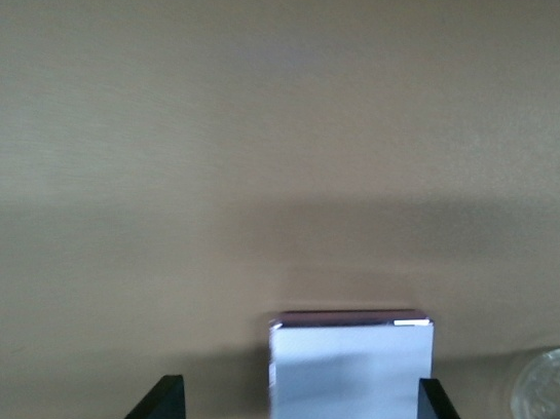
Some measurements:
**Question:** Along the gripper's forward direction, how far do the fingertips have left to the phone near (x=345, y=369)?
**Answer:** Approximately 1.9 cm.

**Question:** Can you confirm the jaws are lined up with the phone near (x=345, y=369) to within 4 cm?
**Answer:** Yes.

